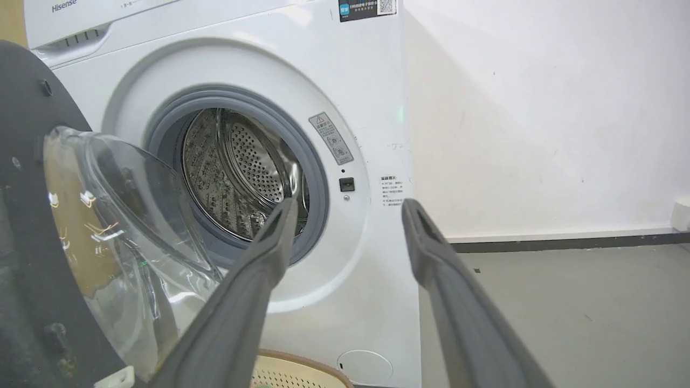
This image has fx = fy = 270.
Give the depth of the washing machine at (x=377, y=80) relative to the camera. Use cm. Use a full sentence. Relative to the camera, the washing machine at (x=377, y=80) sits at a depth of 33 centimeters.
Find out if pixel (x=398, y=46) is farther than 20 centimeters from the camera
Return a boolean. True
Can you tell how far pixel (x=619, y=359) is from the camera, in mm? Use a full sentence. The camera sees pixel (x=619, y=359) at a depth of 539 millimeters.
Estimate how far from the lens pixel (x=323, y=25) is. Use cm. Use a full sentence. From where the picture was taken, pixel (x=323, y=25) is about 32 centimeters away.
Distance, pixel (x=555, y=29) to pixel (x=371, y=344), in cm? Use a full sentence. The 3D distance between pixel (x=555, y=29) and pixel (x=371, y=344) comes to 91 centimeters.
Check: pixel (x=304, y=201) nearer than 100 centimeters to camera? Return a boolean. True
